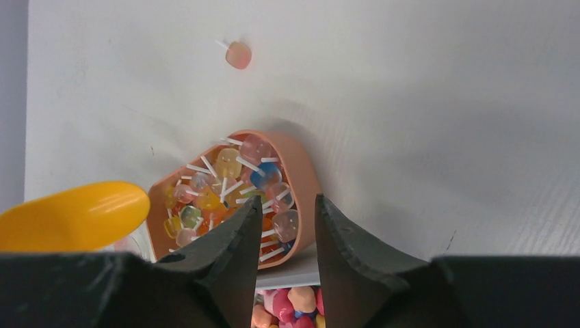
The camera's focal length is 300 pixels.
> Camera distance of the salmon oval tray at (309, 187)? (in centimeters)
I'd say 21.2 cm.
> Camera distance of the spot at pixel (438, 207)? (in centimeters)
I'd say 18.7 cm.
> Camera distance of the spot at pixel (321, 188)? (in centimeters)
I'd say 22.7 cm.
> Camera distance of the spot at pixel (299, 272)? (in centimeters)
I'd say 19.2 cm.
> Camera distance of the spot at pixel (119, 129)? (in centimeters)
I'd say 40.8 cm.
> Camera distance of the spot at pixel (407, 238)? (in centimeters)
I'd say 19.9 cm.
